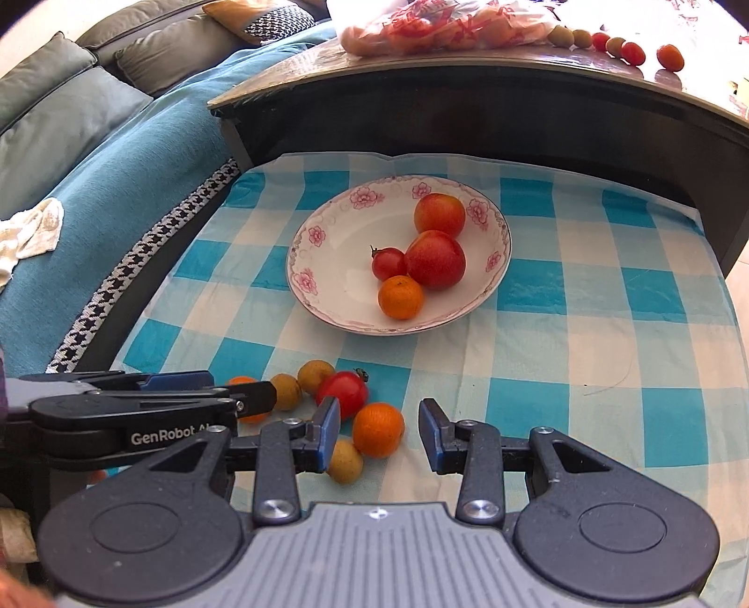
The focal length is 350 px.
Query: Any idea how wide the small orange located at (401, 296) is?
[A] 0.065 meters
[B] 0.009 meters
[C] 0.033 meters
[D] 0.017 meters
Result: [C]
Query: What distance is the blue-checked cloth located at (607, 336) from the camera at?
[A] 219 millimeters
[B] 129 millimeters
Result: [A]
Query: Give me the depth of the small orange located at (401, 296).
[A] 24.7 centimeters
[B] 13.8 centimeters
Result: [A]
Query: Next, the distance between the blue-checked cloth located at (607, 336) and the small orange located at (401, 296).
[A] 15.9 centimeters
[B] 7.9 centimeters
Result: [A]
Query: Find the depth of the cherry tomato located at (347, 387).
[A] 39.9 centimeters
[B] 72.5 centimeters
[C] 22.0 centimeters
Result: [C]
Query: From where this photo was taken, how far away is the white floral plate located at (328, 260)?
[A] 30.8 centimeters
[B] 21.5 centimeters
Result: [A]
